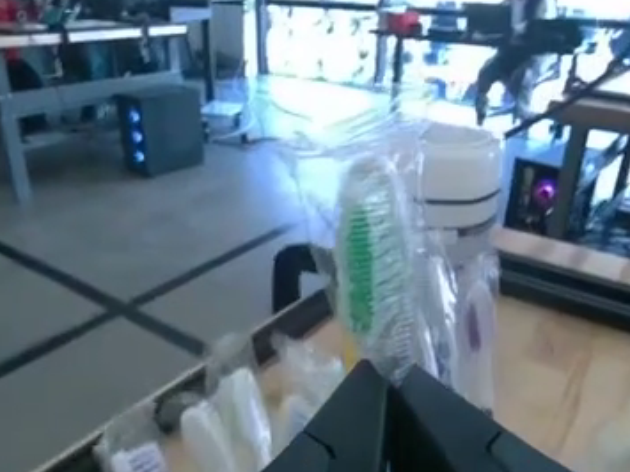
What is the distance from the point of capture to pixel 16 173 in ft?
10.719

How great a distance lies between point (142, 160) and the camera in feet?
11.993

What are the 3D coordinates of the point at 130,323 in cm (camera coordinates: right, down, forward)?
(-69.2, 33.2, 216.6)

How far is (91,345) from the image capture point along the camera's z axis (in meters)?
2.041

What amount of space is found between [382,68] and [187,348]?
11.881ft

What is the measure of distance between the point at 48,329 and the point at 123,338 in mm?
302

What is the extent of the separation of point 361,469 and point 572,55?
3953mm

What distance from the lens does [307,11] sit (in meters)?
5.140

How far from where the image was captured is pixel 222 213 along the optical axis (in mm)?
3217

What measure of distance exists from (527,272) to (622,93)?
55.90 inches

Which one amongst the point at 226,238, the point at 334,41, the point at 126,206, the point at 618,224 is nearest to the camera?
the point at 618,224

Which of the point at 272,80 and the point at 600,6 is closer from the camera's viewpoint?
the point at 600,6

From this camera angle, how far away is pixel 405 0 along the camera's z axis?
4.691m

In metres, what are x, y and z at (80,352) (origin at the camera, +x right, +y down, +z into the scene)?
(-0.811, 0.405, 1.995)

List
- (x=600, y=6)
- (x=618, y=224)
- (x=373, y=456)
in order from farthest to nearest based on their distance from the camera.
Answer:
(x=600, y=6) > (x=618, y=224) > (x=373, y=456)

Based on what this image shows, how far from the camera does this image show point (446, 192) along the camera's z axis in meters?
0.374

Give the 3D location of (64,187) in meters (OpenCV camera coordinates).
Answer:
(-1.519, -0.292, 3.566)

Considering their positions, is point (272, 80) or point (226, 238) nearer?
point (226, 238)

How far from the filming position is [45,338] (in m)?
2.076

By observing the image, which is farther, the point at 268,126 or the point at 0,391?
the point at 268,126

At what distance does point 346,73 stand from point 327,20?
0.470m

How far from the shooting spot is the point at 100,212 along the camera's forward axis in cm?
321.2

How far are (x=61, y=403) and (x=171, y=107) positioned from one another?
91.90 inches
